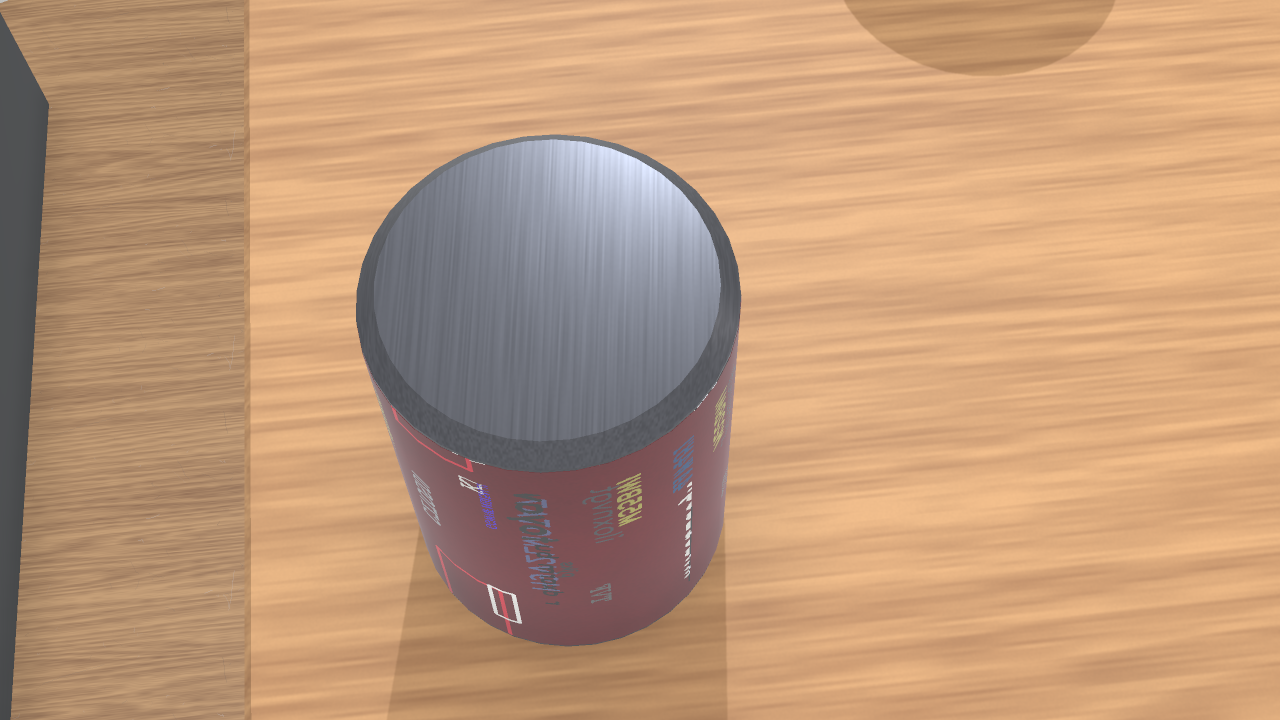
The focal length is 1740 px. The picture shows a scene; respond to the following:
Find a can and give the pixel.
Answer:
(557, 380)

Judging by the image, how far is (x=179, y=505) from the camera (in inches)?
49.38

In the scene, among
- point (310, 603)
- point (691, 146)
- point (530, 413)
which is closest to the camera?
point (530, 413)

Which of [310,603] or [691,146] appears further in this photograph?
[691,146]

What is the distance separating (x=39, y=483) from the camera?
1264 mm

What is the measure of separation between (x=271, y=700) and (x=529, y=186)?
146mm

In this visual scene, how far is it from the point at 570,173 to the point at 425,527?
0.303 ft

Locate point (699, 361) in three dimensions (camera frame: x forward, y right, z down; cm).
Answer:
(32.2, 1.1, 0.0)

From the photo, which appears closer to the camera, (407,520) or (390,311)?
(390,311)

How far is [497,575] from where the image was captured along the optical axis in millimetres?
372

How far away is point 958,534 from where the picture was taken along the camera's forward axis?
0.423m

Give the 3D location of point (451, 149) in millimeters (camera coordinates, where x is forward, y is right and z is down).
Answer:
(477, -52, -58)

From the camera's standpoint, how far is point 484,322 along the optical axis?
0.326 m

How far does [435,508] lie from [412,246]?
0.189 feet

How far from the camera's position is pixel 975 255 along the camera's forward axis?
18.09 inches

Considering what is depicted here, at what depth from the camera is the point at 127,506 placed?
4.116ft

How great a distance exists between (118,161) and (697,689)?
1.102 meters

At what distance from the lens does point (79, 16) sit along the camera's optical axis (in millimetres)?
1460
